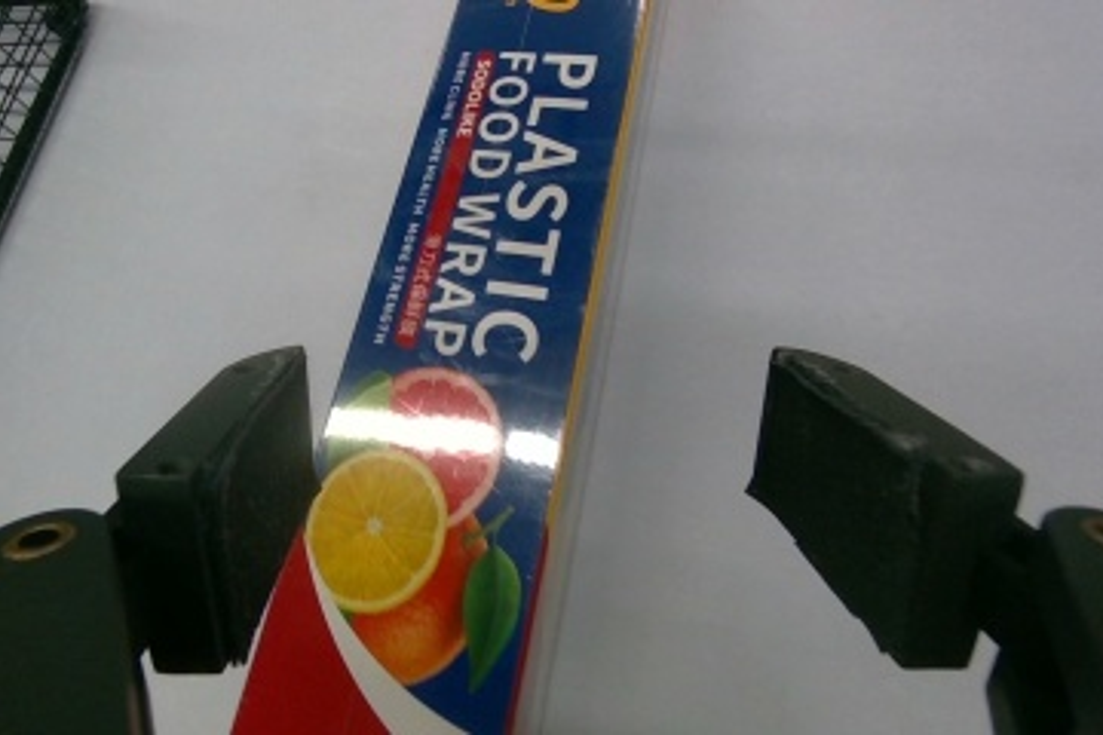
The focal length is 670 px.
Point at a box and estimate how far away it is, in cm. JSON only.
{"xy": [405, 617], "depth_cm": 12.3}
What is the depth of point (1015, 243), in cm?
18.1
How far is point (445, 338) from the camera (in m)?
0.145
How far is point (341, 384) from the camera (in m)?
0.145
